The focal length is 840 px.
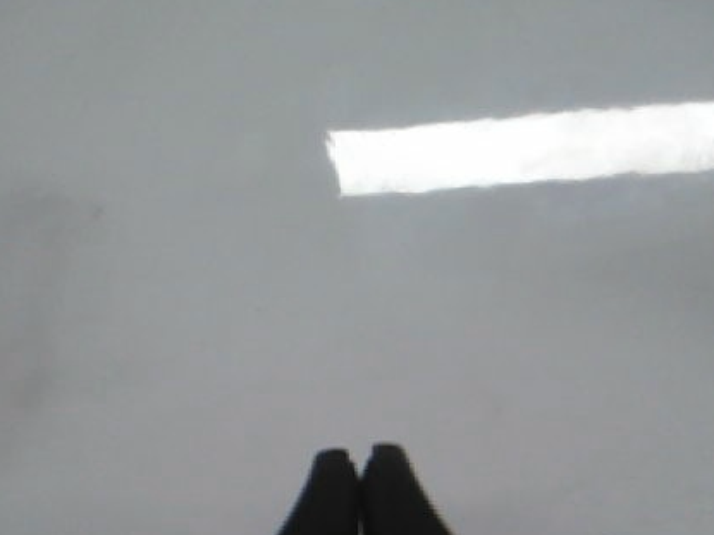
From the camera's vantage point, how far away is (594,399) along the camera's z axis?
0.28m

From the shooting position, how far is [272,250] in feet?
1.03

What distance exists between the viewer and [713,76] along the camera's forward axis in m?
0.31

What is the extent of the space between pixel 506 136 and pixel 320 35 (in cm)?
8.9

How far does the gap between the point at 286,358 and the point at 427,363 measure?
0.165 ft

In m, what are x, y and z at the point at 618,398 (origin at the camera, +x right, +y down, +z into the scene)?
(0.086, 0.043, 0.276)

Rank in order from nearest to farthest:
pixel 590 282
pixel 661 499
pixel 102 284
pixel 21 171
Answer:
pixel 661 499 < pixel 590 282 < pixel 102 284 < pixel 21 171

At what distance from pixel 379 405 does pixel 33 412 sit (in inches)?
5.00

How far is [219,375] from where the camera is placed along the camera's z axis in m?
0.30

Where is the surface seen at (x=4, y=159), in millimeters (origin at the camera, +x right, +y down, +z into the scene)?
(-144, -44, 348)

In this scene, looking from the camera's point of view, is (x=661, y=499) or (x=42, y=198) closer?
(x=661, y=499)

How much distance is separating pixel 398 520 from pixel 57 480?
238 mm

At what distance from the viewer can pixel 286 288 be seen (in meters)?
0.31

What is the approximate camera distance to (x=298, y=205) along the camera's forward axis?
320mm

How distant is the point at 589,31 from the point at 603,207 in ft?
0.24

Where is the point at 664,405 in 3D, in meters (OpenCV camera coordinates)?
(0.100, 0.045, 0.273)

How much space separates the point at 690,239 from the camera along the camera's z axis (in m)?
0.29

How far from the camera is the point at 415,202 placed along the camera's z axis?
12.31 inches

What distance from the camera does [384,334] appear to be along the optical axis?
297 mm

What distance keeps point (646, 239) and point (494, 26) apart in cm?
10.5

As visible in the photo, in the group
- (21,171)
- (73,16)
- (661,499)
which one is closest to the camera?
(661,499)

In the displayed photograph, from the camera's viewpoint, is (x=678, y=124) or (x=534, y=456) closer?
(x=534, y=456)

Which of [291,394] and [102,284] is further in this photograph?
[102,284]
